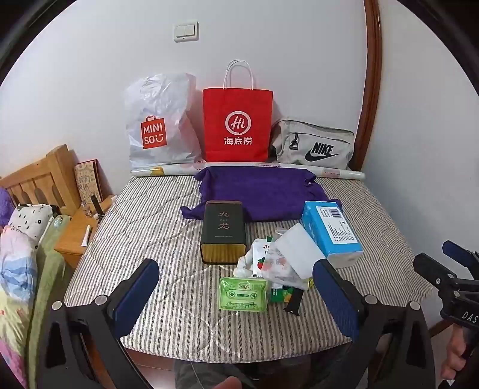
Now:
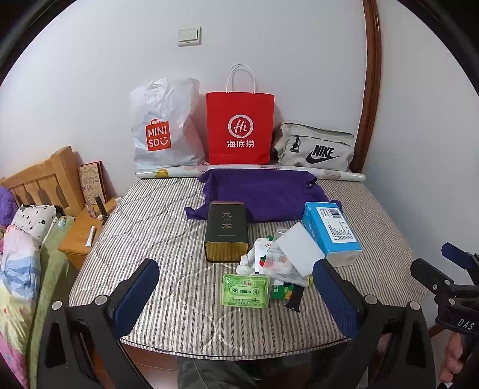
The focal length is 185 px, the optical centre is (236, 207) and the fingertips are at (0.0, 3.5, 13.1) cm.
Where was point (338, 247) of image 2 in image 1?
[338, 248]
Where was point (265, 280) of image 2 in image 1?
[263, 283]
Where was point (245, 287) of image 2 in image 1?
[242, 291]
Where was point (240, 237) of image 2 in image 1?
[238, 238]
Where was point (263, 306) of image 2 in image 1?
[261, 310]
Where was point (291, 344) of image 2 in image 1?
[290, 348]
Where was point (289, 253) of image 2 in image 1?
[288, 255]
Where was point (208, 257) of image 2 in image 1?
[204, 258]
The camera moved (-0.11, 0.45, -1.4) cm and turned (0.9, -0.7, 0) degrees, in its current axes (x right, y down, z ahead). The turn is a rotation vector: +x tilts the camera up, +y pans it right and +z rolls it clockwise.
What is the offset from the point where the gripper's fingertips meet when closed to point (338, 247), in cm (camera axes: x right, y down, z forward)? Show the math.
In image 1: (338, 248)
Lens distortion: too large to triangulate
Estimated depth ≈ 30.4 cm
Right of the camera ≈ 19.1 cm
Down from the camera ≈ 7.5 cm
From the fingertips = (right, down, depth) - fingertips = (19.1, 7.5, 30.4) - (0.0, 3.5, 13.1) = (19.1, 4.0, 17.3) cm
Is that point where the fingertips would close? no
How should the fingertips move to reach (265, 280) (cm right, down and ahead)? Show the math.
In image 1: (263, 283)
Lens distortion: small
With the camera's turn undone = (263, 283) rotated by (-0.9, 0.7, 0) degrees = (265, 287)
Parallax in y = 287 - 280 = 7 px, too small to triangulate
Estimated depth ≈ 26.9 cm
Right of the camera ≈ 4.5 cm
Down from the camera ≈ 11.3 cm
From the fingertips = (right, down, depth) - fingertips = (4.5, 11.3, 26.9) - (0.0, 3.5, 13.1) = (4.5, 7.8, 13.8) cm
Is that point where the fingertips would close? no
